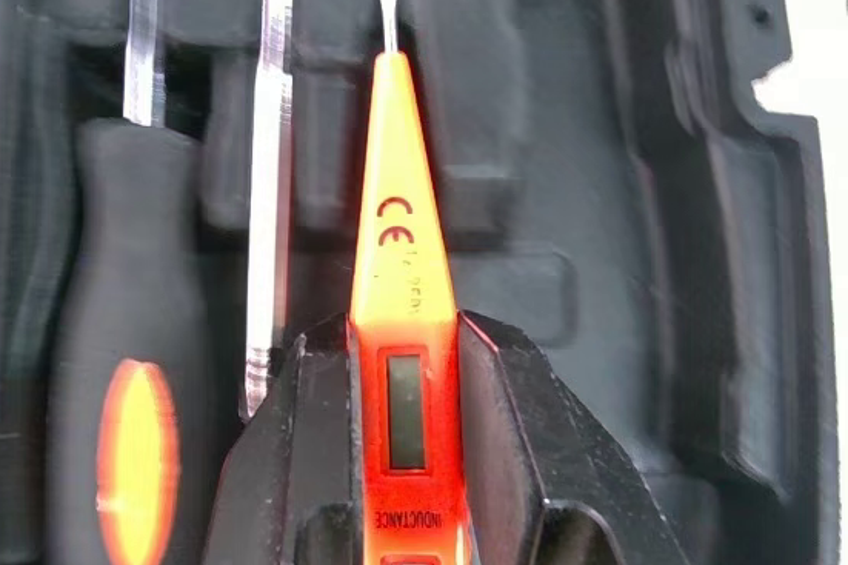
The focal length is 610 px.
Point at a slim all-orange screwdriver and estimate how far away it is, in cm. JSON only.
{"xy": [402, 302], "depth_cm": 9.2}
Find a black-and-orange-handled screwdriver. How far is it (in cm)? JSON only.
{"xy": [137, 499], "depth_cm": 9.0}
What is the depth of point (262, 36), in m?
0.108
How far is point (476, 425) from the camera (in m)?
0.081
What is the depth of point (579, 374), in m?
0.124
